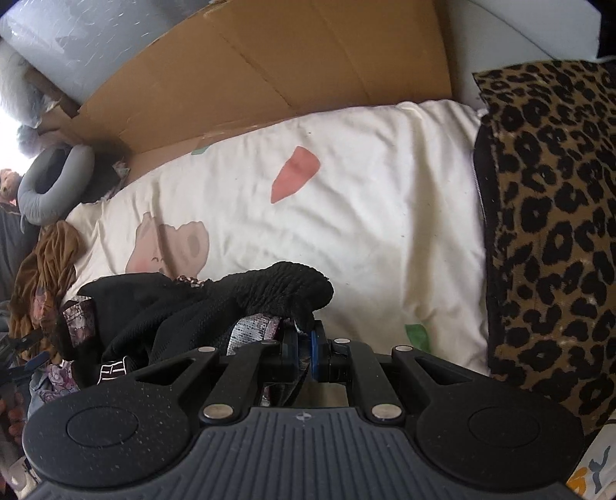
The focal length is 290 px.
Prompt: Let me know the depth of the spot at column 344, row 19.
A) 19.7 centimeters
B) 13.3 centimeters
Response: A)

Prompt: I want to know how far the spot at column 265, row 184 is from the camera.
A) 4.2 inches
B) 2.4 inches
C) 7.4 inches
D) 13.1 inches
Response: D)

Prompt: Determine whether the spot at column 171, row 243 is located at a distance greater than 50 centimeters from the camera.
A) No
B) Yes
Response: A)

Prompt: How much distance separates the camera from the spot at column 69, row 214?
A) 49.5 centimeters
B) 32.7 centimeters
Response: A)

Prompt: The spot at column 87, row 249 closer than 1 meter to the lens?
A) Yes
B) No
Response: A)

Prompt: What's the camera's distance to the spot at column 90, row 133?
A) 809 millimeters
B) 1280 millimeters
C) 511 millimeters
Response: C)

